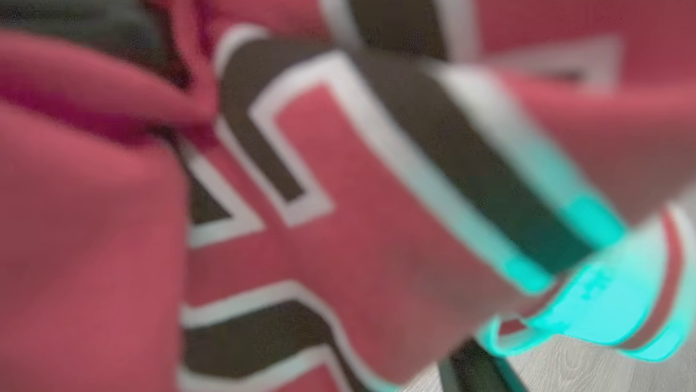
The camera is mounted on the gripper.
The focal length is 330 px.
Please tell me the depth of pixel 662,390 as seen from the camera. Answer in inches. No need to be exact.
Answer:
27 in.
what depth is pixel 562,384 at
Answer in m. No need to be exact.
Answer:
0.68 m.
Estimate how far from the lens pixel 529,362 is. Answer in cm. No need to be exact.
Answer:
72 cm.
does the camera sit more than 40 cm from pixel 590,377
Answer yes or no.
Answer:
Yes.
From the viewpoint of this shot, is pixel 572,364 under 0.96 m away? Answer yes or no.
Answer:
Yes.
